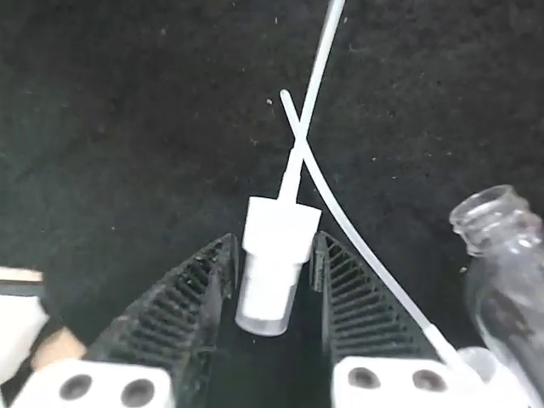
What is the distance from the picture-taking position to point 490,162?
0.125 metres

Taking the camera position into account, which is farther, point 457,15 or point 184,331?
point 457,15

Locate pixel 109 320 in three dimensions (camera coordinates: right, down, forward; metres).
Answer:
(-0.055, 0.042, 0.136)

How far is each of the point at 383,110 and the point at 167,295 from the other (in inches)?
3.48

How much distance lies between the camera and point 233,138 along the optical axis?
131mm

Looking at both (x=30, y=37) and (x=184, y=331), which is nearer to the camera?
(x=184, y=331)

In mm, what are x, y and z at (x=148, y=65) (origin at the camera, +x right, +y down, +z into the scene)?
(-40, -46, 132)

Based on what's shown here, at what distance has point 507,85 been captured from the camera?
0.124m

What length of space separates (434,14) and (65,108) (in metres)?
0.128

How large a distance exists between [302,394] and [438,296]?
0.057 meters

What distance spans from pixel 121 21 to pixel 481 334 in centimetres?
15.5

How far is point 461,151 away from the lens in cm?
12.6

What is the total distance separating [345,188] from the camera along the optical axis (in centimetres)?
12.9

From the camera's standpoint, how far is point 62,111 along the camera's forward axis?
134 mm

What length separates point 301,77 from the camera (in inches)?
5.05

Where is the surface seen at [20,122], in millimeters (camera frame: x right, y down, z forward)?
(-86, -27, 135)

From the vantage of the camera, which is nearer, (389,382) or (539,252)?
(389,382)

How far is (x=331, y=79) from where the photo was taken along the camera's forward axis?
0.419 ft

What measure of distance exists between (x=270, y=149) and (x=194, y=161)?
0.087ft

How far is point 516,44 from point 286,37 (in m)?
0.074

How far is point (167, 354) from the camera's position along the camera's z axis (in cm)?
8.7
